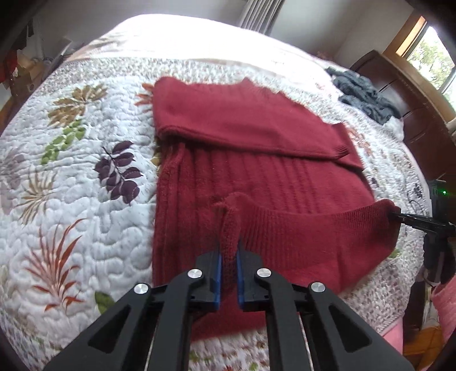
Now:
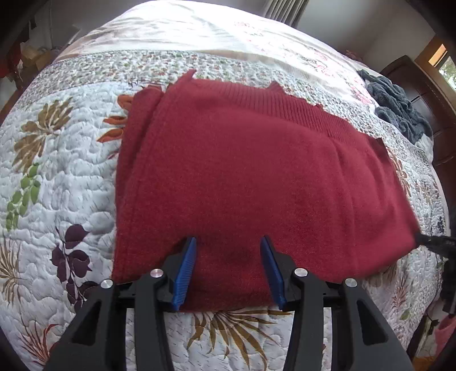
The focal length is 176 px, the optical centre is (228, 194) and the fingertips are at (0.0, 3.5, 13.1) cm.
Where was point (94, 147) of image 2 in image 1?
[132, 107]
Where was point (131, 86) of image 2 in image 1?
[148, 79]
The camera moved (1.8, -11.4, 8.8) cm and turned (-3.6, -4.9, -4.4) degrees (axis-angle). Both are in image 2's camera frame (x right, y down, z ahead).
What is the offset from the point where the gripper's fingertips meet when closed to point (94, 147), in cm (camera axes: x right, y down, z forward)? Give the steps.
Same point in image 1: (132, 107)
Lens distortion: too large to triangulate
Depth ≈ 13.8 cm
Right of the camera ≈ -13.9 cm
Down from the camera ≈ -4.8 cm
Offset = (right, down, depth) − fingertips = (-13.9, -4.8, 13.8) − (0.0, 3.5, 13.1) = (-13.9, -8.3, 0.7) cm
Would closing now pinch that exact spot? no
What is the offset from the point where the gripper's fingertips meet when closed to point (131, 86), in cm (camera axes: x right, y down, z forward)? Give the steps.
Same point in image 1: (148, 79)
Lens distortion: significant, but it mostly cancels in the depth
Corrected for the turn = (148, 79) rotated by (3.6, 4.9, 4.4) degrees = (172, 61)
Shift in x = 172 − 131 = 41 px
Pixels from centre = 172 − 228 = -56 px
Depth = (focal length × move right − pixels from centre × move ahead) ÷ shift = (176 × 1.8 − (-56) × 8.8) ÷ 41 = (316.8 − (-492.8)) ÷ 41 = 809.6 ÷ 41 = 19.7 cm
Right of the camera ≈ -14.6 cm
Down from the camera ≈ -16.2 cm
Offset = (right, down, depth) − fingertips = (-14.6, -16.2, 19.7) − (0.0, 3.5, 13.1) = (-14.6, -19.7, 6.6) cm
Would closing now pinch that exact spot? no
